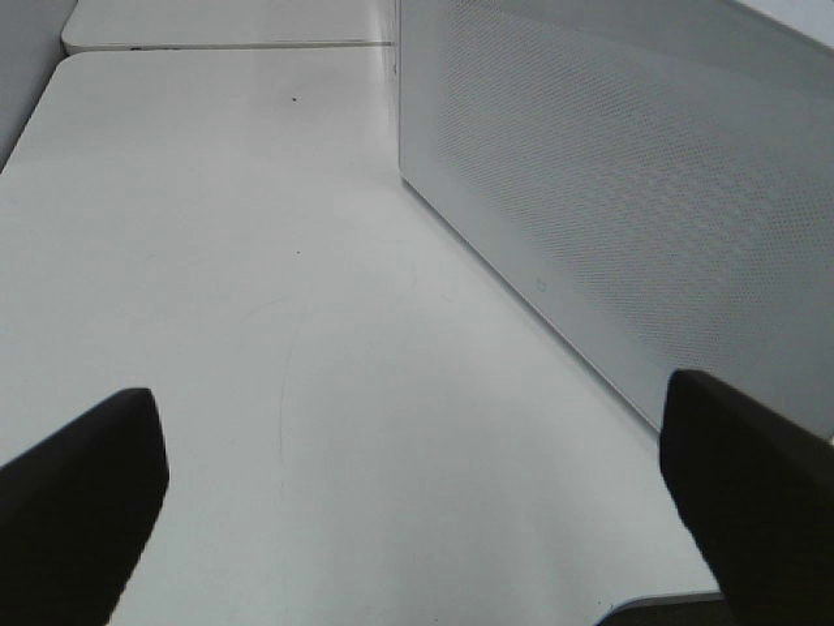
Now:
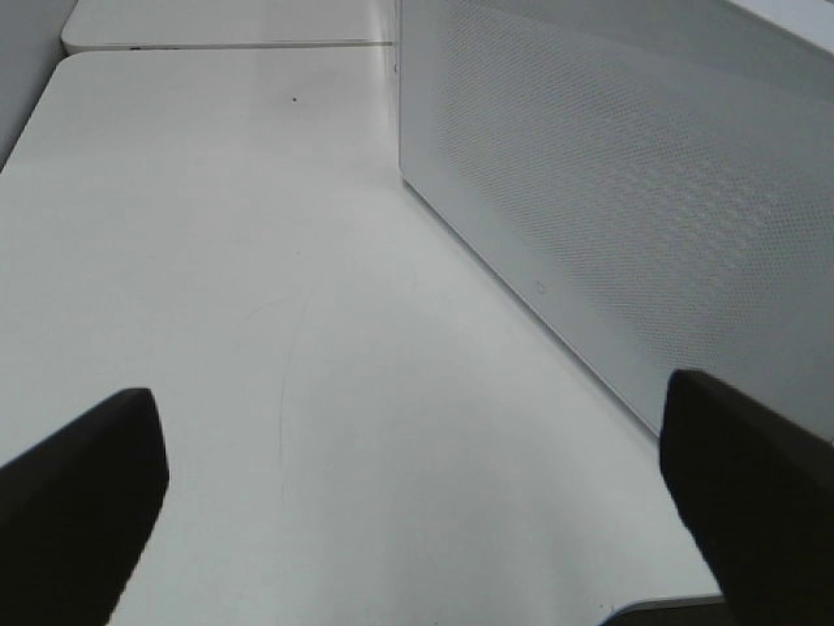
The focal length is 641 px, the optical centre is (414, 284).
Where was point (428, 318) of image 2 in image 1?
[428, 318]
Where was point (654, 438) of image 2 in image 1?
[657, 437]
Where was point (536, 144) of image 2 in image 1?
[537, 143]
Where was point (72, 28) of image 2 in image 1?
[72, 27]
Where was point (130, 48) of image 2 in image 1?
[131, 49]
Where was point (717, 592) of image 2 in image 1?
[715, 590]
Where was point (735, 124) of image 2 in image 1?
[738, 123]
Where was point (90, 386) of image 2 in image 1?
[91, 385]
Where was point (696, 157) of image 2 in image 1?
[698, 156]
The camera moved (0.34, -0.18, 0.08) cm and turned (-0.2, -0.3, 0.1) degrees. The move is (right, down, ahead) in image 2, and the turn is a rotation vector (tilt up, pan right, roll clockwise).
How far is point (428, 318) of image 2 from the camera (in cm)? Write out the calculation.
Same point in image 1: (428, 318)
Lens distortion: small
Without the rotation = (428, 318) rotated by (0.2, 0.3, -0.1) degrees = (431, 316)
Parallax in x = 431 - 428 = 3 px, too small to triangulate
Depth ≈ 46.4 cm
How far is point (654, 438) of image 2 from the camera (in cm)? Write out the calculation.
Same point in image 1: (657, 437)
Lens distortion: small
Without the rotation = (657, 437) rotated by (0.2, 0.3, -0.1) degrees = (661, 435)
Parallax in x = 661 - 654 = 7 px, too small to triangulate
Depth ≈ 40.4 cm
